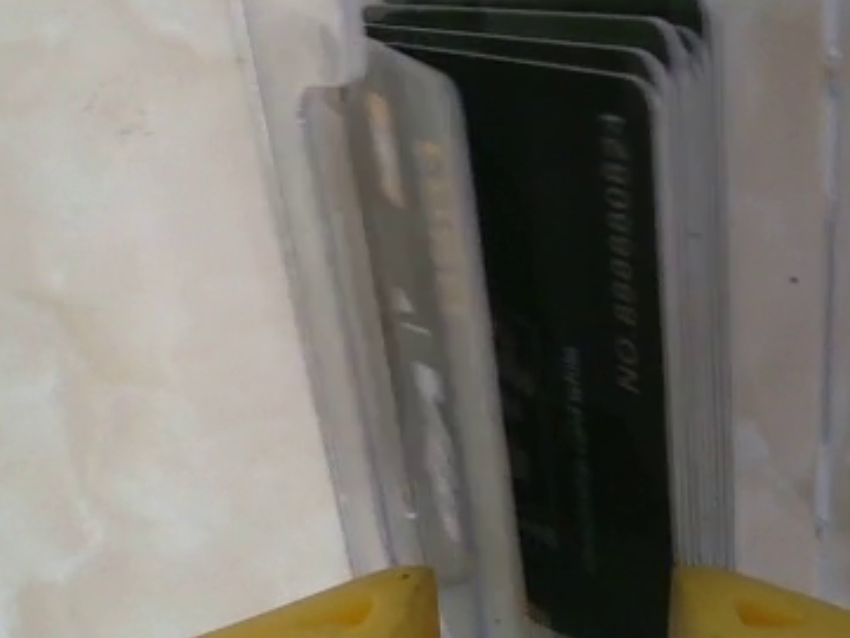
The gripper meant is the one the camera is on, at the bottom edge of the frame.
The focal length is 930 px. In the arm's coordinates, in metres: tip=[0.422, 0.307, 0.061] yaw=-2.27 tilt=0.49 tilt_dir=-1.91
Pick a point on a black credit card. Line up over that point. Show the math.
Black credit card: pixel (587, 394)
Spot straight below the gripper: (519, 565)
Gap right in the image: about 0.003 m
Gap up in the image: about 0.023 m
Image right, in the arm's axes = (cos(yaw), sin(yaw)) = (cos(-2.27), sin(-2.27)) = (-0.644, -0.765)
Image up, in the arm's axes = (-sin(yaw), cos(yaw)) = (0.765, -0.644)
Move = gap right * image right + gap up * image up = 0.003 * (-0.644, -0.765) + 0.023 * (0.765, -0.644) = (0.016, -0.017) m
Goal = tip + move = (0.422, 0.307) + (0.016, -0.017) = (0.438, 0.290) m
Length of the move = sqrt(0.016^2 + (-0.017)^2) = 0.023 m
Lined up before the move (within 0.02 m)? 0.023 >= 0.02, so no
